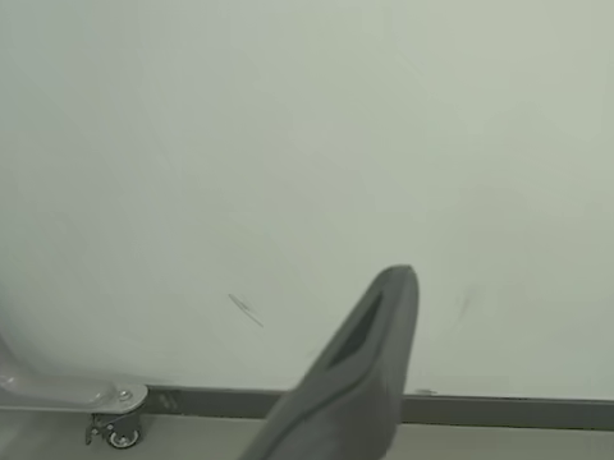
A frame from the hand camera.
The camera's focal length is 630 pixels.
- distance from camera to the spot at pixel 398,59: 0.542 meters
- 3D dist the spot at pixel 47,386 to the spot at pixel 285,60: 0.540 meters
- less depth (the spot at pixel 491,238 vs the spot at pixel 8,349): the spot at pixel 491,238
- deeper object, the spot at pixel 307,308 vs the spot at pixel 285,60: the spot at pixel 307,308
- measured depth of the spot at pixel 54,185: 0.779 meters
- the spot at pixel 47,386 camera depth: 0.889 meters
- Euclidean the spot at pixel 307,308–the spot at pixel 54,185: 0.295 meters
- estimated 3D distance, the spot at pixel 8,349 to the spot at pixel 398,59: 0.668 meters
